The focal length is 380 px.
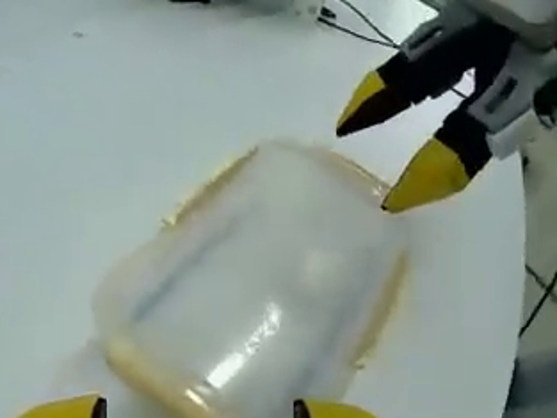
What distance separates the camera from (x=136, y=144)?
11.67 inches

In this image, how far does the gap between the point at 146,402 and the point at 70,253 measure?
0.108 meters

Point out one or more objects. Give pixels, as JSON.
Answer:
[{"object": "clear plastic food container", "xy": [253, 294]}]

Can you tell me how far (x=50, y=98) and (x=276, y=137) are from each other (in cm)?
22.5

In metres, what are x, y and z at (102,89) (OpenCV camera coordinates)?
(-0.172, -0.123, 0.337)

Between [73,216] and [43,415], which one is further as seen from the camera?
[73,216]

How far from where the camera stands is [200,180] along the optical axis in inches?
11.49

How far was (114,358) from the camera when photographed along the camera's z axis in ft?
0.570

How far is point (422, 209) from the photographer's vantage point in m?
0.368

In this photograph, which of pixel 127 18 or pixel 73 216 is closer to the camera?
pixel 73 216

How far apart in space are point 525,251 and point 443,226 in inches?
6.06

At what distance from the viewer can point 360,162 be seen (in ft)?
1.251

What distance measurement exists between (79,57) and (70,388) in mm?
365

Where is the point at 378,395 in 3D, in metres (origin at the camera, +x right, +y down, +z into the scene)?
(0.070, 0.119, 0.220)

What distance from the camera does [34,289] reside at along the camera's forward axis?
0.618 feet

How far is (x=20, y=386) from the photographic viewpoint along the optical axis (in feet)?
0.489

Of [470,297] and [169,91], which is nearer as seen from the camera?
[470,297]

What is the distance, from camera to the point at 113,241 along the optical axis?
23.0 cm
